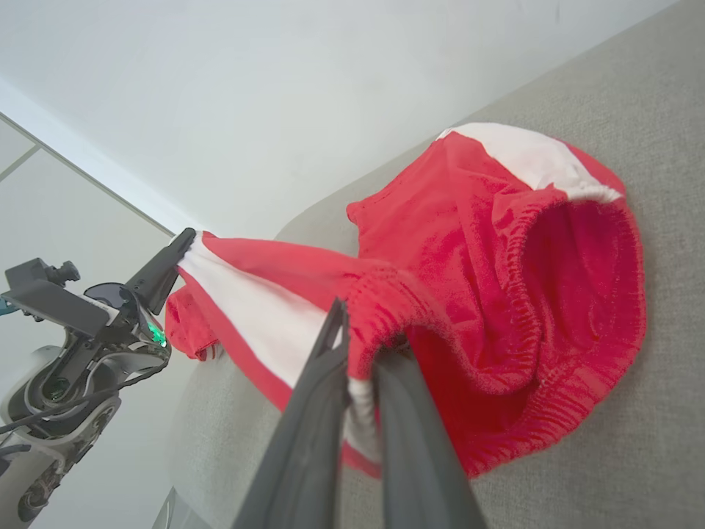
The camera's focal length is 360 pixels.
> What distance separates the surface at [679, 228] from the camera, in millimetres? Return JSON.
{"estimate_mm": 169}
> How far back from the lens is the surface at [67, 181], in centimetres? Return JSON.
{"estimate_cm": 114}
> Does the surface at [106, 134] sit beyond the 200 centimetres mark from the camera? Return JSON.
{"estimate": false}
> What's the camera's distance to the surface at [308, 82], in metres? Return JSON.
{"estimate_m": 0.65}
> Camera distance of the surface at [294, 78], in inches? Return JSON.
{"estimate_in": 26}
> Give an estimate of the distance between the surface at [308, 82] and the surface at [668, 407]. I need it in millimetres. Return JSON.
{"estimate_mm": 670}
